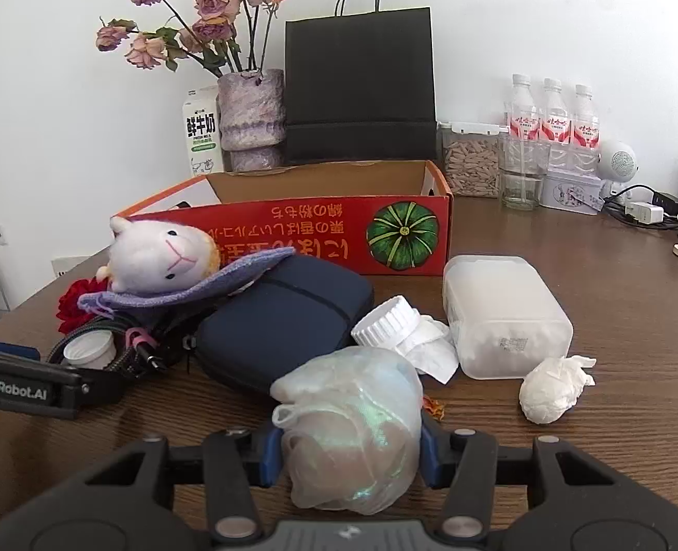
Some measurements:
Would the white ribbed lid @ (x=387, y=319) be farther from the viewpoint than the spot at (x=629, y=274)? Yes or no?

No.

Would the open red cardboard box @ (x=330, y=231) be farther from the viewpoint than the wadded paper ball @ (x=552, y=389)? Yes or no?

Yes.

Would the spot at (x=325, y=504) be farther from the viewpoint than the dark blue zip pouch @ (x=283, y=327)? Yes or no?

No.

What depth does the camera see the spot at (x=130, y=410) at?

19.7 centimetres.

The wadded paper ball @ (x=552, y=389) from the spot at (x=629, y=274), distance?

26.6 centimetres.

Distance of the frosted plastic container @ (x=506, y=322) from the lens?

18.7 centimetres.

